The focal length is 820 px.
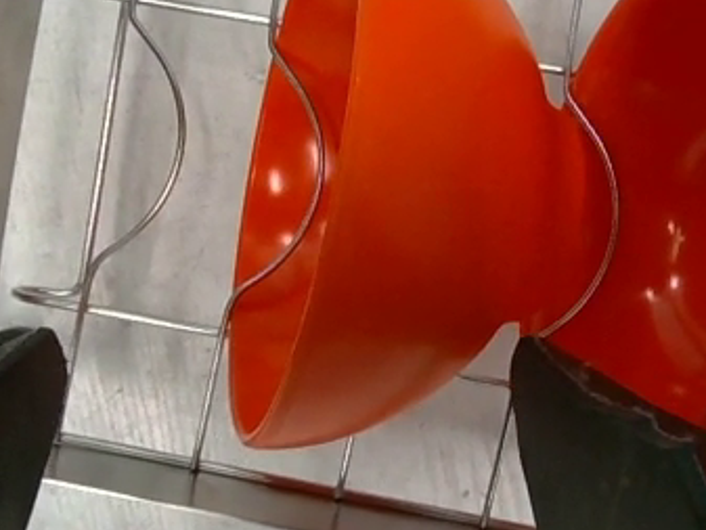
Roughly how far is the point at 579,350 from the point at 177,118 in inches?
5.59

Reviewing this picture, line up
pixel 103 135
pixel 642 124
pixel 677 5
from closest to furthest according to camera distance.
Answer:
1. pixel 677 5
2. pixel 642 124
3. pixel 103 135

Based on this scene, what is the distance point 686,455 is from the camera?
0.09 metres

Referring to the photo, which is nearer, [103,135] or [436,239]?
[436,239]

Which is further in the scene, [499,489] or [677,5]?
[499,489]

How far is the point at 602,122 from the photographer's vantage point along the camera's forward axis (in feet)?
0.67

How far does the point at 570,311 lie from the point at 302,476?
10.4 cm

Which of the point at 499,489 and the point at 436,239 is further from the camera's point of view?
the point at 499,489

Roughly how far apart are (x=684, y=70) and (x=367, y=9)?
0.309ft

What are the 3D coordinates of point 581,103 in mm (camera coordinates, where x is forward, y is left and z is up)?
(206, -57, 40)

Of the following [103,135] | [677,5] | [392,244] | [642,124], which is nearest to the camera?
[392,244]

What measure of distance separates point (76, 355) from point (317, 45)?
0.426 feet

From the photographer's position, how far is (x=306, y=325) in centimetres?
12.1

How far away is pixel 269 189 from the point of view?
21.4cm

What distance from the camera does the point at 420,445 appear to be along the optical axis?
0.26m

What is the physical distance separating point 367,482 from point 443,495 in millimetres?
24

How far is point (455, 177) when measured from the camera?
0.12 m

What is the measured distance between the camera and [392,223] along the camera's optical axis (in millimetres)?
120

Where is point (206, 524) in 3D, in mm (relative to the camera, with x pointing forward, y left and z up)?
(261, 47, -83)

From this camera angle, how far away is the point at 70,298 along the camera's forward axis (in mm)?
262

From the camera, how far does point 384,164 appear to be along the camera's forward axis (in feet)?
0.39

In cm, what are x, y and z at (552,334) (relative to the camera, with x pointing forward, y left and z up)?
(21.0, -5.0, -1.7)

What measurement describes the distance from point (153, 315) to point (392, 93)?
0.16 meters
